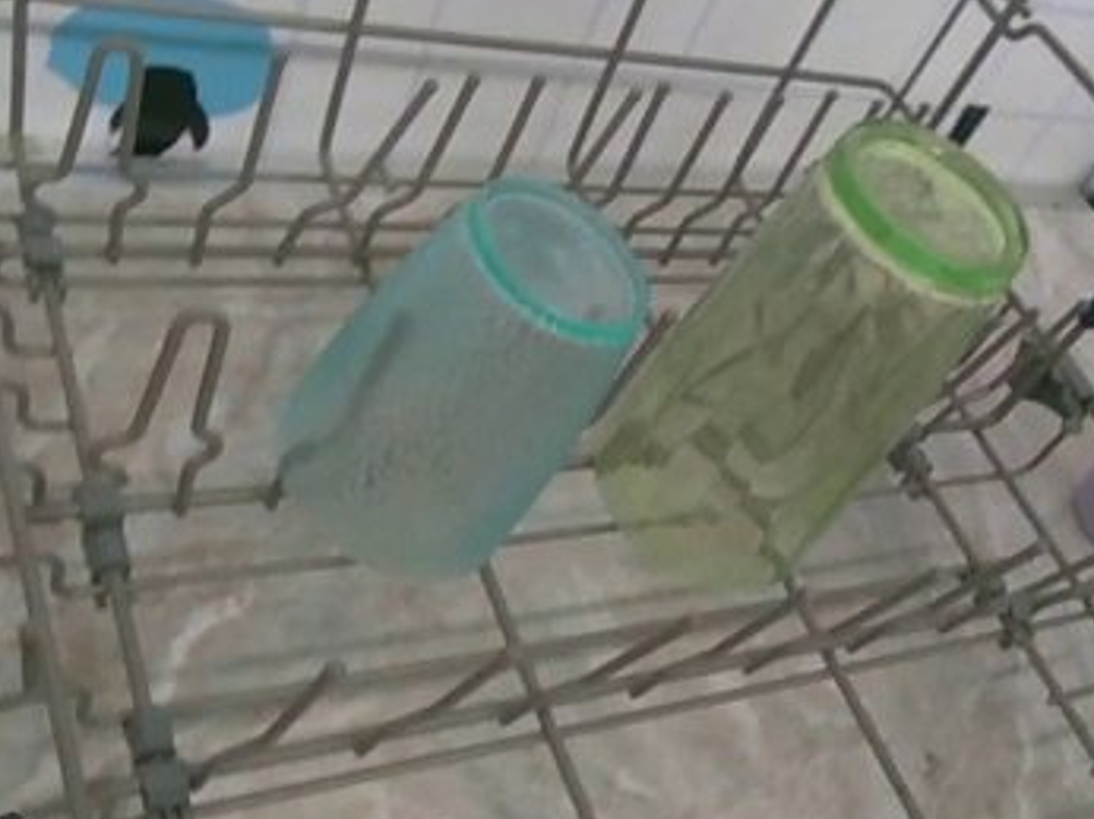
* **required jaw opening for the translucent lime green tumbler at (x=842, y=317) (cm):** 7
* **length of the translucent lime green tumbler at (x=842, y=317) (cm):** 16
